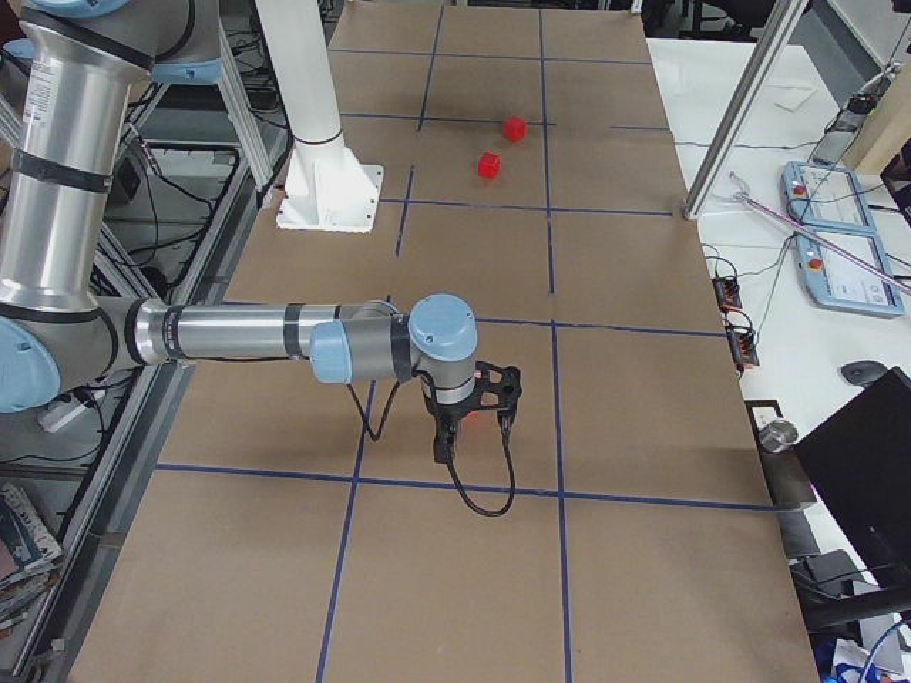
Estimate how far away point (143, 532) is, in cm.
96.8
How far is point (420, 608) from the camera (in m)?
0.895
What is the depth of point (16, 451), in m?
1.822
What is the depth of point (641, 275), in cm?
132.9
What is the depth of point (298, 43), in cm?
107.9
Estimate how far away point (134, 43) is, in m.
0.539
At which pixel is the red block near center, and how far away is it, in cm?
(488, 164), 151.8 cm
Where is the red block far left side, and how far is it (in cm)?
(514, 127), 162.0 cm
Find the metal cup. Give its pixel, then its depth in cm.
(776, 436), 108.6 cm
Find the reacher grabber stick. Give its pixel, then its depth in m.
(743, 195), 1.645 m
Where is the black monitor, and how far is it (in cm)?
(859, 463), 85.8 cm
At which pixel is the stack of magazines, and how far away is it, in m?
(30, 557), 1.528 m
